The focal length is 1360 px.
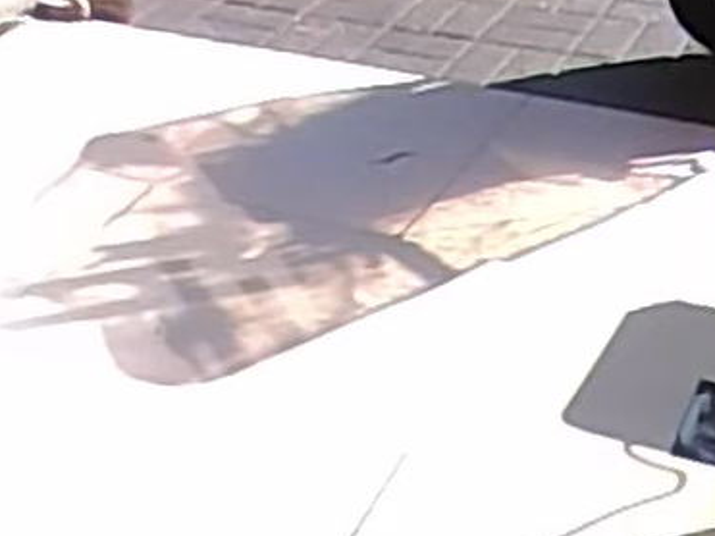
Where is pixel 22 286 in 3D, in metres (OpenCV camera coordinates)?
(-0.387, 0.020, 1.620)

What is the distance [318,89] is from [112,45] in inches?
13.56

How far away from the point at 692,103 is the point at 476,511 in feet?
2.645

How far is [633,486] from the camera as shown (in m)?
1.421

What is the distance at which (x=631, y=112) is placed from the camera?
2029 millimetres

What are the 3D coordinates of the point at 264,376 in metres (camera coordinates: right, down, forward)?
(-0.100, 0.118, 1.515)

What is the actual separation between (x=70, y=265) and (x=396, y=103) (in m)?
0.579

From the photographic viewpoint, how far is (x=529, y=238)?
1.735 meters

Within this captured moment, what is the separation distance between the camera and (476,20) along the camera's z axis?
2260 millimetres

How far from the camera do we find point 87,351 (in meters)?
1.556

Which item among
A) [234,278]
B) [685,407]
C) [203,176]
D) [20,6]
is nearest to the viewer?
[685,407]

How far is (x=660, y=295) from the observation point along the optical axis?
1657mm

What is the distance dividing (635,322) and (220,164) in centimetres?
65.1

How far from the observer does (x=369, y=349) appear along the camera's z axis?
154.8cm

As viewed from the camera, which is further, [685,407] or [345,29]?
[345,29]

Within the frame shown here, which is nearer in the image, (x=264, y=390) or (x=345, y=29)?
(x=264, y=390)

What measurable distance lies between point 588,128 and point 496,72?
8.20 inches

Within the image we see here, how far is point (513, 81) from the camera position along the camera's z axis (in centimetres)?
207.9

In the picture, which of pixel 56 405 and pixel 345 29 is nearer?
pixel 56 405

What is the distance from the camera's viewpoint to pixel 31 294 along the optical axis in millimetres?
1605

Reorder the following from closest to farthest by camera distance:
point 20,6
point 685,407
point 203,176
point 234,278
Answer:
point 685,407 < point 234,278 < point 203,176 < point 20,6

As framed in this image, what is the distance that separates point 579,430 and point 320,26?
1.051 m

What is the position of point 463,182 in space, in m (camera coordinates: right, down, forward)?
(0.150, -0.121, 1.906)
